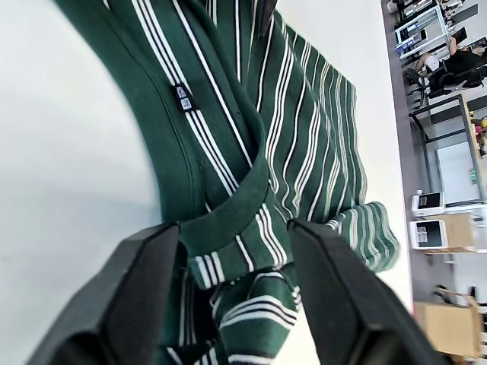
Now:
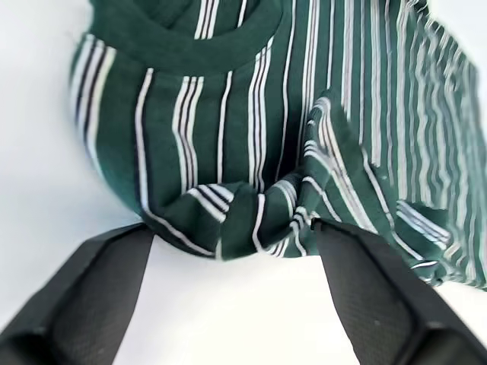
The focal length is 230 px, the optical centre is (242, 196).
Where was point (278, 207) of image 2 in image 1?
moved
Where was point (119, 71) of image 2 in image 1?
moved
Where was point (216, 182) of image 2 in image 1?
moved
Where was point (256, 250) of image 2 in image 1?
moved
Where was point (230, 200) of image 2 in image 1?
moved
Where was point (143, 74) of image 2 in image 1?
moved
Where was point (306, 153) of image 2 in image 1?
moved
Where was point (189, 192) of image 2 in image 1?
moved
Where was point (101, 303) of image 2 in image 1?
on the gripper
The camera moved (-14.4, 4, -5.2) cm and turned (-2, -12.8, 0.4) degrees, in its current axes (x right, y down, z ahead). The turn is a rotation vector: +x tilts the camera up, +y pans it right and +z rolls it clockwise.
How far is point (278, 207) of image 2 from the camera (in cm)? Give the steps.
Match in image 1: it moved, so can't triangulate
Depth ≈ 10.7 cm
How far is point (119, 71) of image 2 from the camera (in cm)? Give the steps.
Match in image 1: it moved, so can't triangulate
Depth ≈ 10.5 cm
